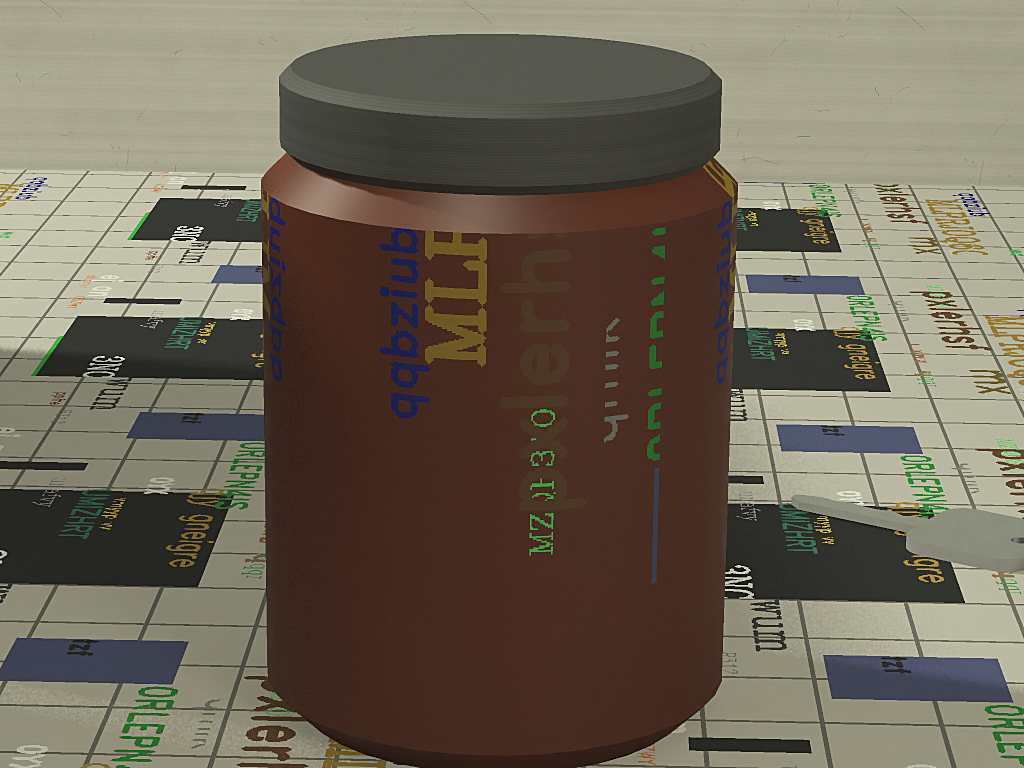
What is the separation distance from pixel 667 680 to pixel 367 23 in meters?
0.502

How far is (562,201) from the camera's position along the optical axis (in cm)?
46.6

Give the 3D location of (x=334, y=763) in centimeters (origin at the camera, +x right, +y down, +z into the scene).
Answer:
(-3.1, 6.5, 49.7)

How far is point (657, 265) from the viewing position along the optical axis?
0.472 m

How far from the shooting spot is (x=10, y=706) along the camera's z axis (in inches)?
20.48

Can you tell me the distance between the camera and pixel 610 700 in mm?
489

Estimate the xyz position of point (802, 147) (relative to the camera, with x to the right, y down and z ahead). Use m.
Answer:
(0.097, -0.079, 0.969)

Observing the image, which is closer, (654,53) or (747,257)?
(654,53)

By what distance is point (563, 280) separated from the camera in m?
0.465

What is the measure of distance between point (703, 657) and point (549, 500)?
4.9cm

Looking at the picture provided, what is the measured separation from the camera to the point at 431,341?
468 mm

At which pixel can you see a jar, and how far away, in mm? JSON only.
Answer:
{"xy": [497, 396], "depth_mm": 469}

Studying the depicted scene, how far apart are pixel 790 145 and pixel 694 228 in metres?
0.499

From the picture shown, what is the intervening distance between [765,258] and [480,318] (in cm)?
40.9

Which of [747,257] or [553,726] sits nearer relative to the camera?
[553,726]

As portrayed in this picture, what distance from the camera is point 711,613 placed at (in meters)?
0.506

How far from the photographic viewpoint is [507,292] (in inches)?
18.27

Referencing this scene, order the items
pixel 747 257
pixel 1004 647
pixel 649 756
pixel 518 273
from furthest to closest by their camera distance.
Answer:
1. pixel 747 257
2. pixel 1004 647
3. pixel 649 756
4. pixel 518 273
